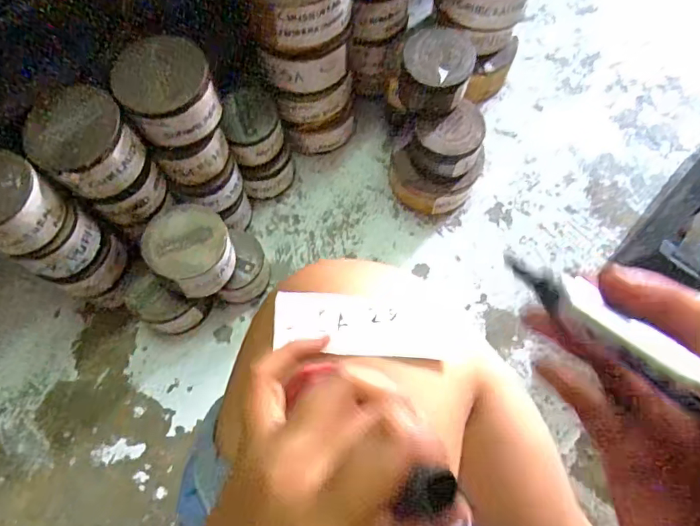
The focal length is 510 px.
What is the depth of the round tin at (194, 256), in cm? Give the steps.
Opposite edges: (140, 250), (235, 251)
Real span ≈ 8.7 cm
Span in the image = √((235 - 140)² + (251 - 250)²) = 95 px
Depth = focal length · real span / span in the image = 510 · 8.7 / 95 = 46.7 cm
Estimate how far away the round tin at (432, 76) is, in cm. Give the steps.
Opposite edges: (437, 26), (437, 115)
Real span ≈ 8.4 cm
Span in the image = 115 - 26 = 89 px
Depth = focal length · real span / span in the image = 510 · 8.4 / 89 = 48.1 cm
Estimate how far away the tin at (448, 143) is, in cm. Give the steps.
Opposite edges: (463, 98), (463, 175)
Real span ≈ 7.7 cm
Span in the image = 175 - 98 = 77 px
Depth = focal length · real span / span in the image = 510 · 7.7 / 77 = 51.0 cm
